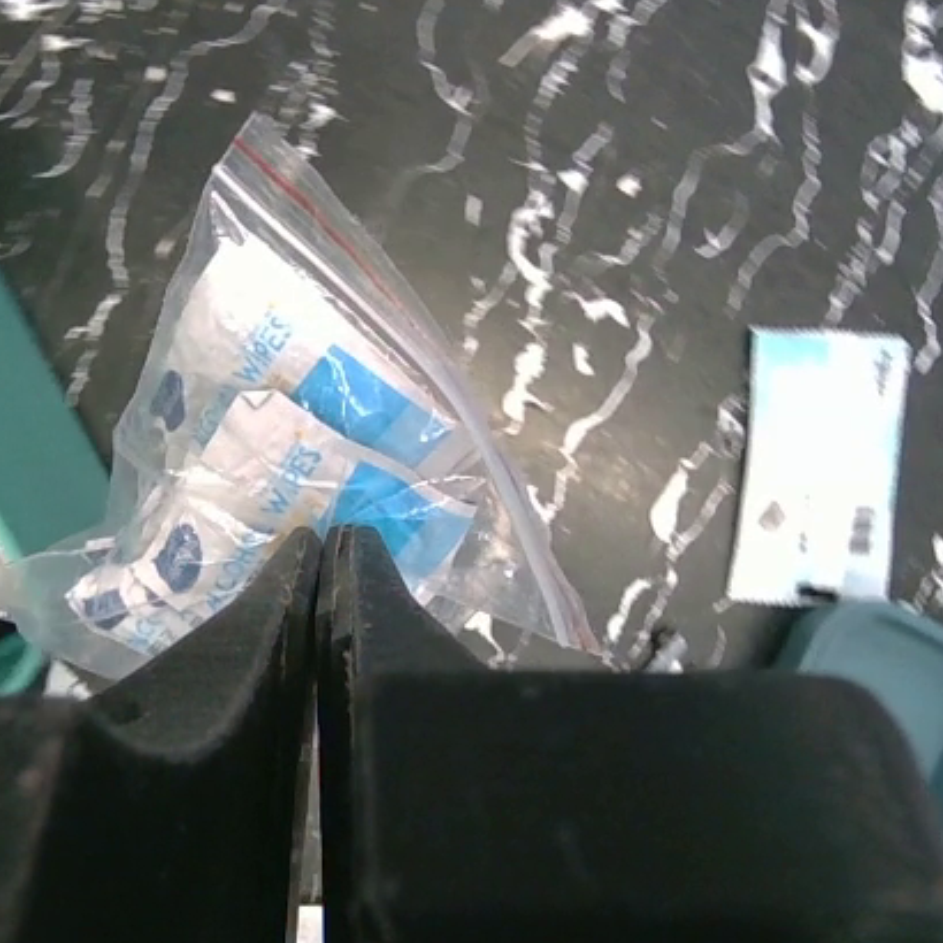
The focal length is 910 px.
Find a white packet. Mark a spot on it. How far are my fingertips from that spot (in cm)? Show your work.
Where the fingertips would meet: at (324, 540), depth ≈ 14.9 cm
White packet: at (815, 532), depth ≈ 33.5 cm
Ahead = object depth - fingertip depth = 33.5 - 14.9 = 18.6 cm
Right of the fingertips ≈ 17.2 cm
Down from the fingertips ≈ 1.8 cm
Distance = √(ahead² + right² + down²) = √(18.6² + 17.2² + 1.8²) = 25.4 cm
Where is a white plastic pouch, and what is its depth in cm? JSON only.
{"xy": [304, 396], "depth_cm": 14.3}
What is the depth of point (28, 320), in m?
0.335
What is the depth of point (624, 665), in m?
0.338
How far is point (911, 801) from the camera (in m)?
0.031
